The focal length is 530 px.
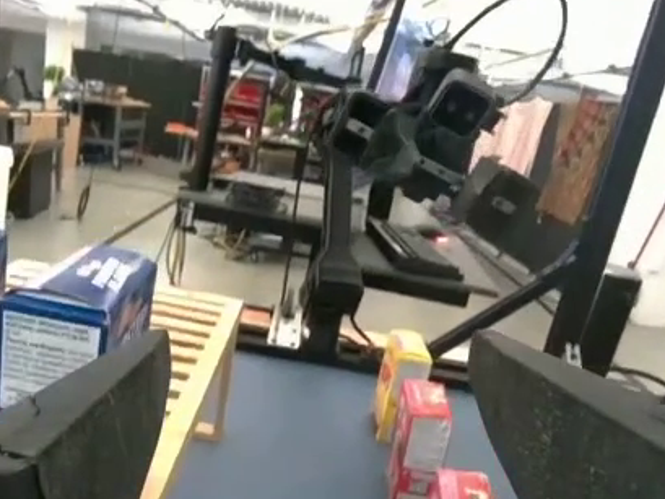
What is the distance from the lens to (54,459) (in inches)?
2.30

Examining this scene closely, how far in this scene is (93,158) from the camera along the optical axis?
564.2cm

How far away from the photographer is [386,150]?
46.5 centimetres

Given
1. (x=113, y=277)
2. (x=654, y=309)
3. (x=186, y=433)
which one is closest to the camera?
(x=113, y=277)

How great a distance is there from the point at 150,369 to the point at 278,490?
1.641 ft

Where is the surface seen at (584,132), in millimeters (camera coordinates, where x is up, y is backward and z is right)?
(1004, -4790, 2148)

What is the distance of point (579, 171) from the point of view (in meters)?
4.72

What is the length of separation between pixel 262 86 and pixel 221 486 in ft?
15.47

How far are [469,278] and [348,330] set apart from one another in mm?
482

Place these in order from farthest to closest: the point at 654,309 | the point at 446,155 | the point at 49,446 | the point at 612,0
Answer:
the point at 612,0
the point at 654,309
the point at 446,155
the point at 49,446

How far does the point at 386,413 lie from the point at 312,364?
0.20 meters

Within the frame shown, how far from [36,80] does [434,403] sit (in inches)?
223.15

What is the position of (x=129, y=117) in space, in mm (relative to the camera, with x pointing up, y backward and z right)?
(1459, -5635, -2250)

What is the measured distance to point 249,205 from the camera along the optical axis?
1243 millimetres

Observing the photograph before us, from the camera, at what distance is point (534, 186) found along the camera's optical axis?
0.49 metres

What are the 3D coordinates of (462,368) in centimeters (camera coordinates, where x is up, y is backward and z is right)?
(-19.5, -88.5, 21.0)

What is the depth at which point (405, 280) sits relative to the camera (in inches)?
47.95

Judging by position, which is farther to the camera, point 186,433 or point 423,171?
point 423,171

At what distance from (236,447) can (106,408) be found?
55.5 cm

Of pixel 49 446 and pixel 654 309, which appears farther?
pixel 654 309

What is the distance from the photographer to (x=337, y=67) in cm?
136.0

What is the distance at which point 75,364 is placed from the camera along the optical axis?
18.6 centimetres
